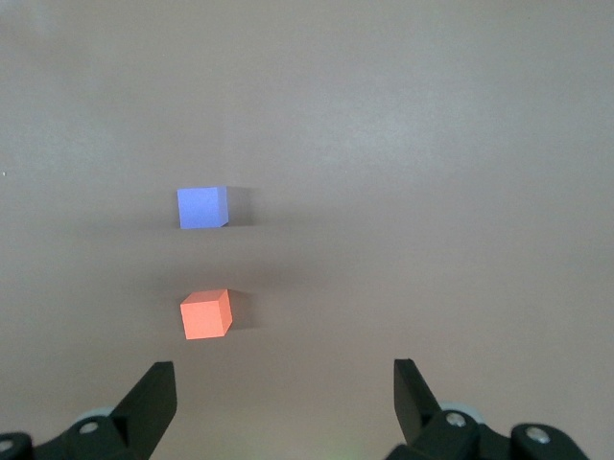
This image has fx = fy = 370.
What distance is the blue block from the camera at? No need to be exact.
22 in

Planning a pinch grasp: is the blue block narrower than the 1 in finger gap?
No

